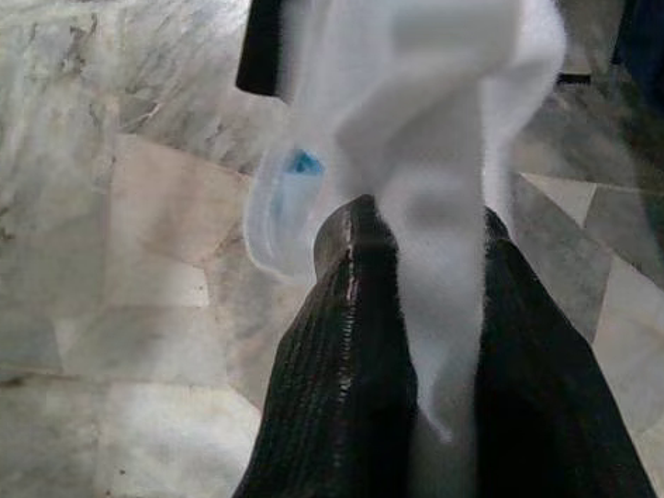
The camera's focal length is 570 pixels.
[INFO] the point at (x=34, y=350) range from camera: 88.6 cm
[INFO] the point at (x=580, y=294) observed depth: 86.6 cm
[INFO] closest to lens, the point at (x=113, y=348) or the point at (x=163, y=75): the point at (x=113, y=348)
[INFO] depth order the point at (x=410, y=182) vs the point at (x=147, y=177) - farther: the point at (x=147, y=177)
